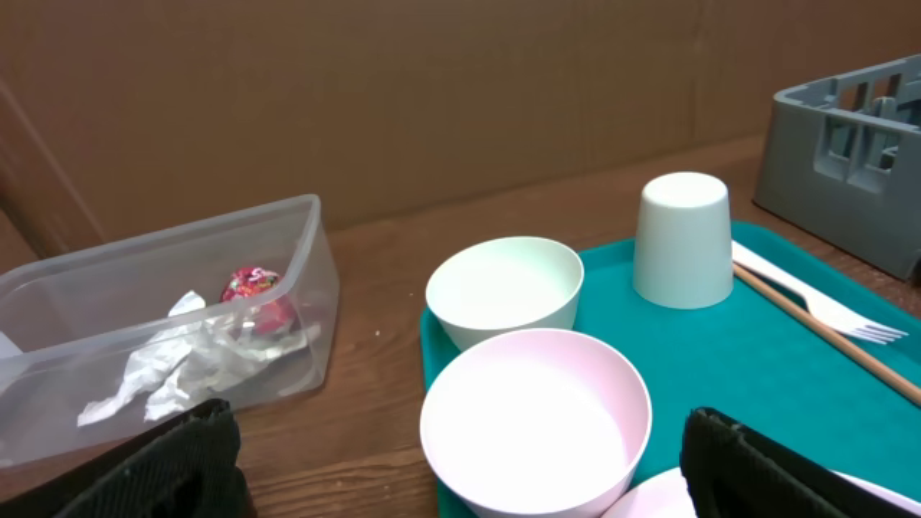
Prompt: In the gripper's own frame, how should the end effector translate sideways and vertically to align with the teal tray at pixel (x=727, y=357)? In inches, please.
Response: The gripper should go 6.9 inches right and 4.7 inches down.

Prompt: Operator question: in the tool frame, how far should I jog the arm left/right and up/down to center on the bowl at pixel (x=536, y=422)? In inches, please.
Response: To line the gripper up with the bowl at pixel (x=536, y=422) in its own frame, it should move 1.8 inches right and 5.5 inches down.

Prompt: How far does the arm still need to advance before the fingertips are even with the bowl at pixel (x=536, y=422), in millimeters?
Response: Something like 139 millimeters.

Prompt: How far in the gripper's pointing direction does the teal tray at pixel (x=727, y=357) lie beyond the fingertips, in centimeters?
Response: 17.5 centimeters ahead.

